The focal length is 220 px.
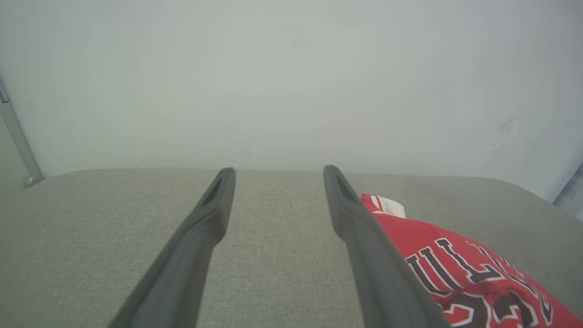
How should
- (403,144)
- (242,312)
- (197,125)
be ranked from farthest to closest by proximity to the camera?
(403,144) > (197,125) > (242,312)

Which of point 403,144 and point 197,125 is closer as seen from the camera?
point 197,125

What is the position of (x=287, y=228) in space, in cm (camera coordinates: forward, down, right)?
(31.5, 9.9, -0.4)

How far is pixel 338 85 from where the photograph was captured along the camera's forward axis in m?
0.575

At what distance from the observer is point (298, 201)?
1.230 ft

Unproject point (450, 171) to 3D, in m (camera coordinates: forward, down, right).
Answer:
(0.755, 0.047, 0.554)

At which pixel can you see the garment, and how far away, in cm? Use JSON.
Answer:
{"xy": [460, 269], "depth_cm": 18.8}

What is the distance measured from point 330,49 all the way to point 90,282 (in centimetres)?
58.6

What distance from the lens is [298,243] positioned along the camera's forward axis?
0.291 m

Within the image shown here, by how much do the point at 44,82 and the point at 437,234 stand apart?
796 millimetres

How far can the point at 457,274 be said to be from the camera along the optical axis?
0.612 feet

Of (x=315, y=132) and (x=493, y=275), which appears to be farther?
(x=315, y=132)

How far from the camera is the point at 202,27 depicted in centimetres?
48.0

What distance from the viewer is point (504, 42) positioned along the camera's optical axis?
58.8cm

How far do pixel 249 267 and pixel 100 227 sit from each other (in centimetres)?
20.7

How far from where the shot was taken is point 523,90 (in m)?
0.664

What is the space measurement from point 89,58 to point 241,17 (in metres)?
0.345

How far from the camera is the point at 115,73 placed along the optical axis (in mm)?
492
